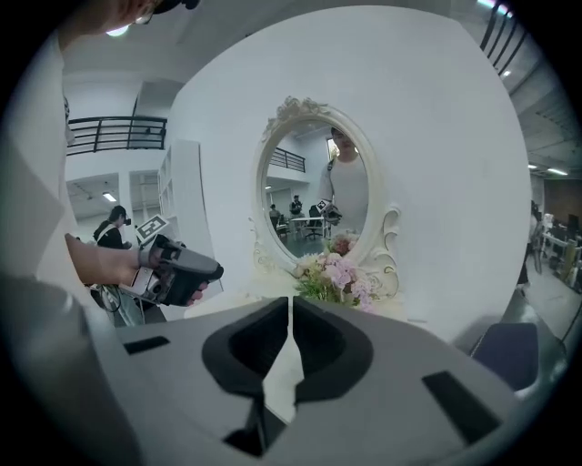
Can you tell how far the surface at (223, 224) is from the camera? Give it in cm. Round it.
It's about 94 centimetres away.

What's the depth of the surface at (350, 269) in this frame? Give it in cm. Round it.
Close to 30 centimetres.

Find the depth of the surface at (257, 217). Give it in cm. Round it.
I'd estimate 65 centimetres.

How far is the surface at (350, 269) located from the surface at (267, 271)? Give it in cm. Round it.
Straight line: 49 centimetres.

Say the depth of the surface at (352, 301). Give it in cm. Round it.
Roughly 27 centimetres.

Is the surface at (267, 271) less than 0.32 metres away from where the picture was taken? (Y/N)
N

